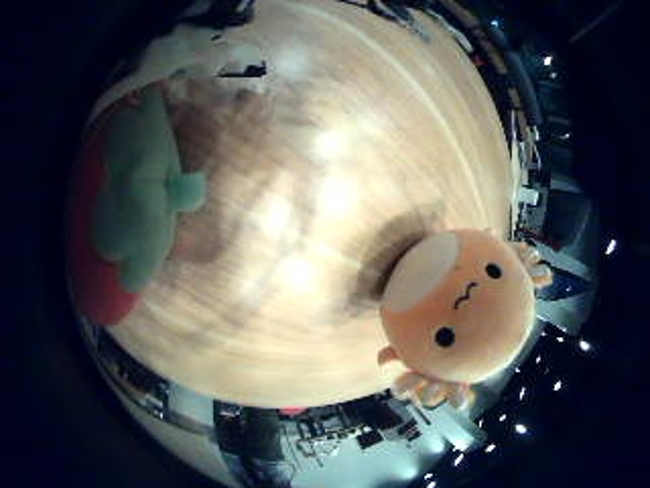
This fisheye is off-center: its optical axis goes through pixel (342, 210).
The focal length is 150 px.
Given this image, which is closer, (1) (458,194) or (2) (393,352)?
(2) (393,352)

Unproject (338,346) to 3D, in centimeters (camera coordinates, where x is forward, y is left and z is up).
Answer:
(13.4, 0.0, -13.3)

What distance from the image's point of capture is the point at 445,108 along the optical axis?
0.116 metres

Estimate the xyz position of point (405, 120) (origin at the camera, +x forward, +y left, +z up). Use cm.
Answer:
(10.2, -5.3, 8.0)

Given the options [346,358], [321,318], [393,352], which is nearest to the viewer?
[393,352]

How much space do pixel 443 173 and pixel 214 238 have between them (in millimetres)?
197

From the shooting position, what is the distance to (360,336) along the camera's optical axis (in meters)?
0.142

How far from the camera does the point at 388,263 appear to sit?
12.8 centimetres

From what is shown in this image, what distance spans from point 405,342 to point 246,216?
11.8 cm

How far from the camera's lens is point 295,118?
7.6cm

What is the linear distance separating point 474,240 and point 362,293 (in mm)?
96

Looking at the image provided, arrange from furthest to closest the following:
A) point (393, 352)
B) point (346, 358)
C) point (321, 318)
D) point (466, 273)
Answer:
point (346, 358) > point (321, 318) > point (393, 352) > point (466, 273)

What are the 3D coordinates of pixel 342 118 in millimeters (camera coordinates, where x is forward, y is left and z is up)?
(85, -2, 64)

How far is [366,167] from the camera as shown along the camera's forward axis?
3.90 inches

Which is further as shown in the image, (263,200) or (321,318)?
(321,318)

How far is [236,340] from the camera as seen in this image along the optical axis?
0.091m

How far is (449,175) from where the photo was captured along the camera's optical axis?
5.37 inches

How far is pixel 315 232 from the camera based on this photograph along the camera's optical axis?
0.317 feet

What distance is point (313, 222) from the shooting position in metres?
0.095

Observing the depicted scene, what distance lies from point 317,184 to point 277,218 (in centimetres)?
3.1

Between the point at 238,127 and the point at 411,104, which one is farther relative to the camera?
the point at 411,104

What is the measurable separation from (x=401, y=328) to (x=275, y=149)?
128 mm

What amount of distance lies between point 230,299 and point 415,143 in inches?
7.25
